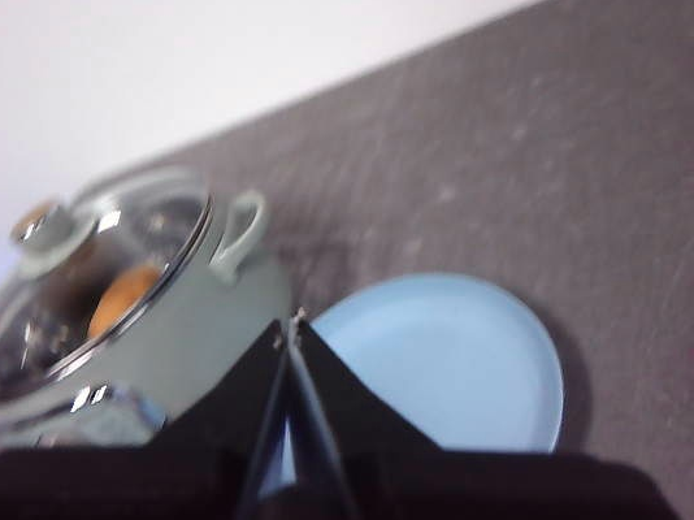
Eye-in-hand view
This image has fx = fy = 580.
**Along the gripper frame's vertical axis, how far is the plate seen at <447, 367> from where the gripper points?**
0.149 m down

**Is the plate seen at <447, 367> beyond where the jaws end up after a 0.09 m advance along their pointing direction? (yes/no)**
yes

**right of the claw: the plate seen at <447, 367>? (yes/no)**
yes

